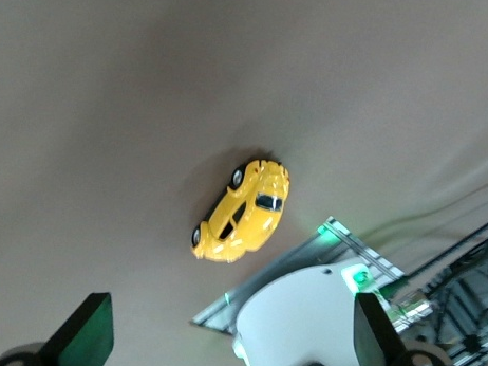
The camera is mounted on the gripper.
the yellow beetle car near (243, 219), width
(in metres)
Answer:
0.051 metres
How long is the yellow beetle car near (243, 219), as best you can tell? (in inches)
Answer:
3.9 inches
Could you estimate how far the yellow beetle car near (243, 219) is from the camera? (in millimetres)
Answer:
313 millimetres
